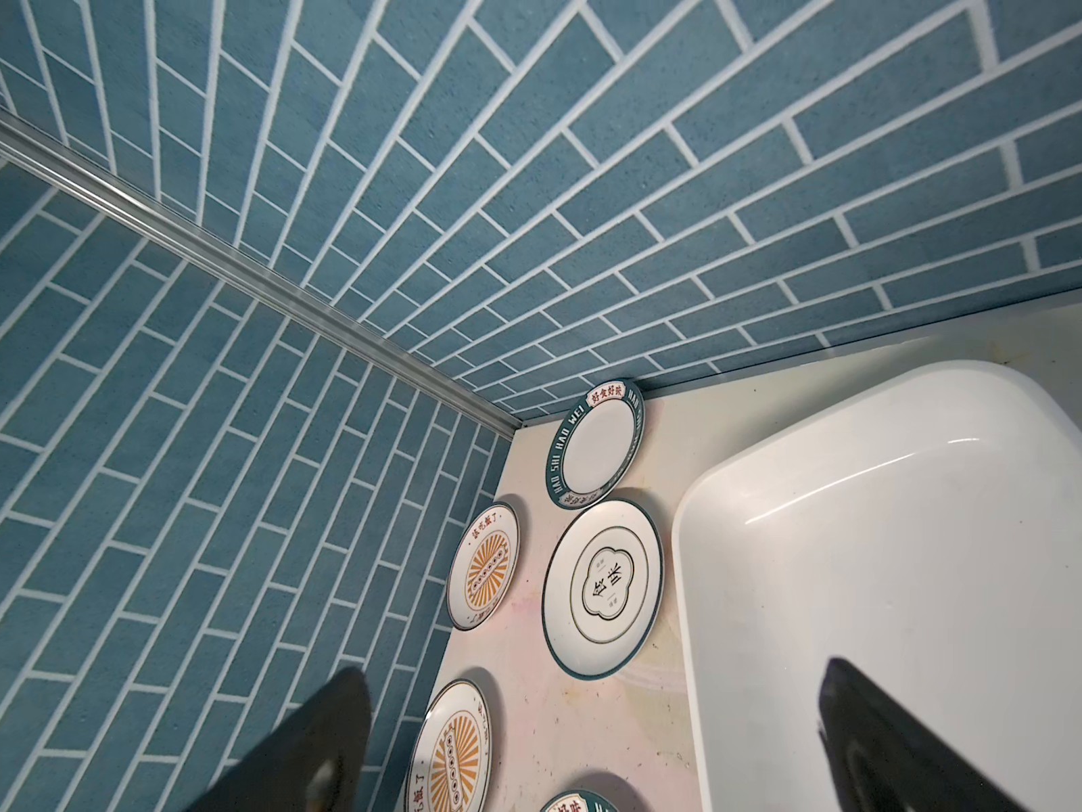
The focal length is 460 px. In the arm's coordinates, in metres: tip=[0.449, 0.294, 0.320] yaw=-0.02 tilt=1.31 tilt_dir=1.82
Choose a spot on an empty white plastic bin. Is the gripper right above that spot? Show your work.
Empty white plastic bin: at (944, 598)
Where the gripper would land: (952, 792)
Gap right in the image ≈ 0.039 m
Gap up in the image ≈ 0.091 m
Image right, in the arm's axes = (cos(yaw), sin(yaw)) = (cos(-0.02), sin(-0.02)) = (1.000, -0.020)
Image up, in the arm's axes = (-sin(yaw), cos(yaw)) = (0.020, 1.000)
Move = gap right × image right + gap up × image up = 0.039 × (1.000, -0.020) + 0.091 × (0.020, 1.000) = (0.041, 0.090) m
Goal = tip + move = (0.449, 0.294) + (0.041, 0.090) = (0.490, 0.384) m
Length of the move = √(0.041² + 0.090²) = 0.099 m
Lined up (within 0.02 m)? 0.099 ≥ 0.02, so no
